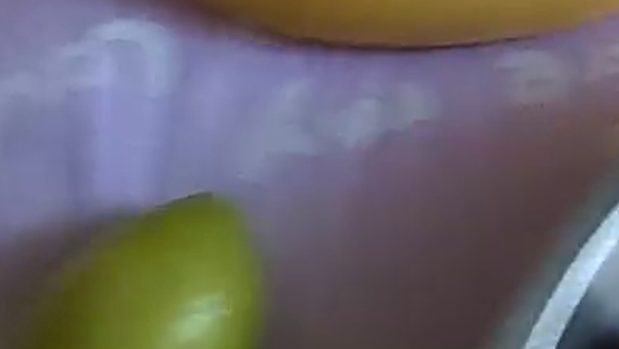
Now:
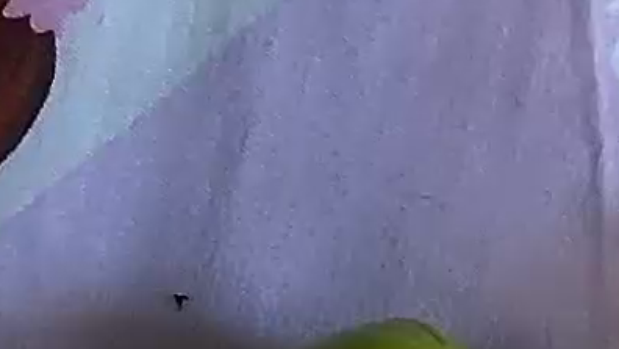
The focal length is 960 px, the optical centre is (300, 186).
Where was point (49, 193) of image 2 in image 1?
out of view
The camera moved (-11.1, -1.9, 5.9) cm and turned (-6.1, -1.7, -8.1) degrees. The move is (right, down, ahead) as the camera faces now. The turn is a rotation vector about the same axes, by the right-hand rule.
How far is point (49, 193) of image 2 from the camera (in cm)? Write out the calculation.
In image 1: out of view, so can't triangulate
Depth by eye ≈ 12.1 cm
